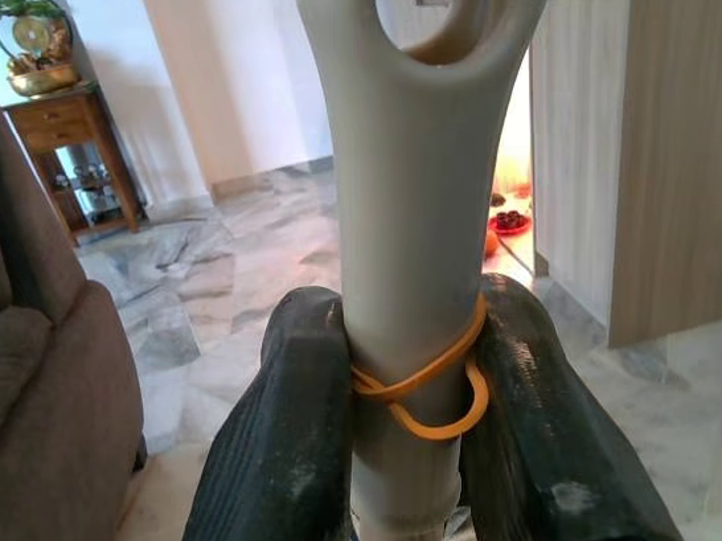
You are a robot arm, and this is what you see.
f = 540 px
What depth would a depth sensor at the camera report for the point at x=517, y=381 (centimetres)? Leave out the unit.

6.4

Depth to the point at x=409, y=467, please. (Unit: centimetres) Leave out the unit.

8.7

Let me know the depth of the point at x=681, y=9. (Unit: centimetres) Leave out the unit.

94.3

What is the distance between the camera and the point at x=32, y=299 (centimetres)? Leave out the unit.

91.5

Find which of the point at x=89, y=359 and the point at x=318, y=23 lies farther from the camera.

point at x=89, y=359

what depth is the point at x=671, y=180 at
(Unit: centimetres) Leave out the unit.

110.3

